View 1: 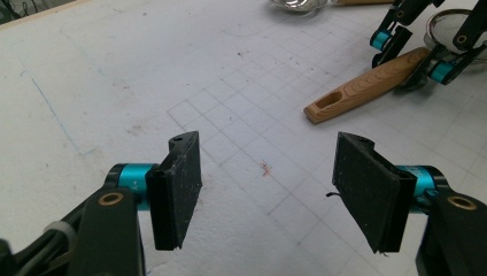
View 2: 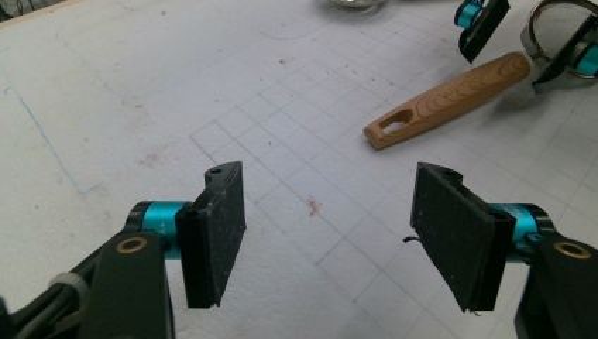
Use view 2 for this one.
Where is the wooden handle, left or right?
right
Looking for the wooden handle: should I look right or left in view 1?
right
